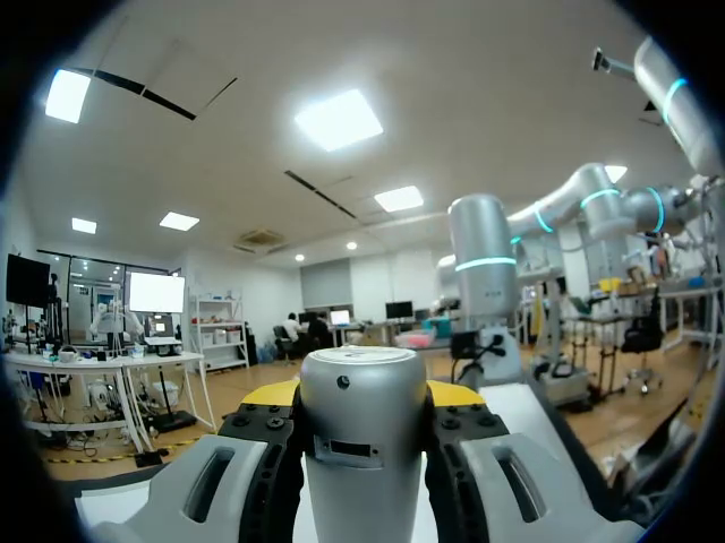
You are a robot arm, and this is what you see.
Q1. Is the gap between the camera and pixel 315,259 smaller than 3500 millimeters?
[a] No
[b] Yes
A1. [a] No

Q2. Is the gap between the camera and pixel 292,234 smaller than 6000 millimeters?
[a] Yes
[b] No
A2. [a] Yes

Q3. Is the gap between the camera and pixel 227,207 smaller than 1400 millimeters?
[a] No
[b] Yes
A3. [a] No

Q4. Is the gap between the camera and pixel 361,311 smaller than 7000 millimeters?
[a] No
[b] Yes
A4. [b] Yes

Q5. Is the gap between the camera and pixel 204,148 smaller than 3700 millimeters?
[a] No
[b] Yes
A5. [b] Yes

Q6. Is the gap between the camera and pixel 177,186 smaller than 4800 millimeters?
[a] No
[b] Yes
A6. [b] Yes

